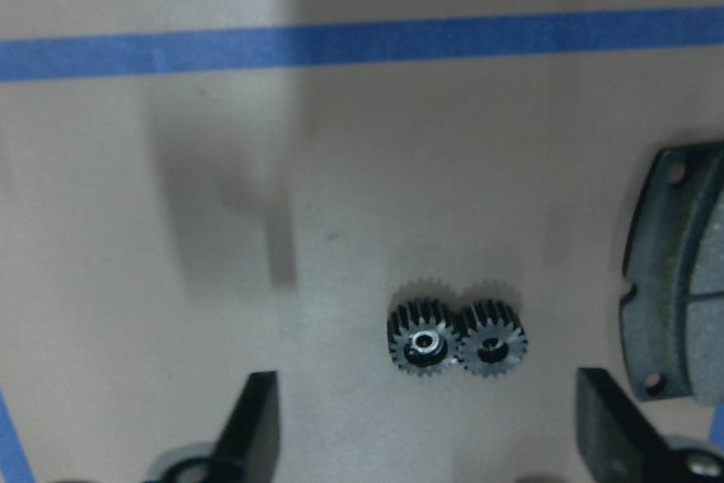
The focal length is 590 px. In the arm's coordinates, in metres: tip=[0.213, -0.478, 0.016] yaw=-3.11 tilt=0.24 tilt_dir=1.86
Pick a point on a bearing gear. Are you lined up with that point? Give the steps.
Bearing gear: pixel (423, 357)
Going straight down, the gripper lands at: (417, 352)
Gap right in the picture ≈ 0.002 m
Gap up in the picture ≈ -0.002 m
Picture right, in the arm's axes = (cos(yaw), sin(yaw)) = (cos(-3.11), sin(-3.11)) = (-1.000, -0.032)
Picture up, in the arm's axes = (-sin(yaw), cos(yaw)) = (0.032, -1.000)
Move = gap right × picture right + gap up × picture up = 0.002 × (-1.000, -0.032) + (-0.002) × (0.032, -1.000) = (-0.002, 0.002) m
Target = tip + move = (0.213, -0.478) + (-0.002, 0.002) = (0.211, -0.476) m
Length of the move = √((-0.002)² + 0.002²) = 0.003 m
Lined up (within 0.02 m)? 0.003 < 0.02, so yes
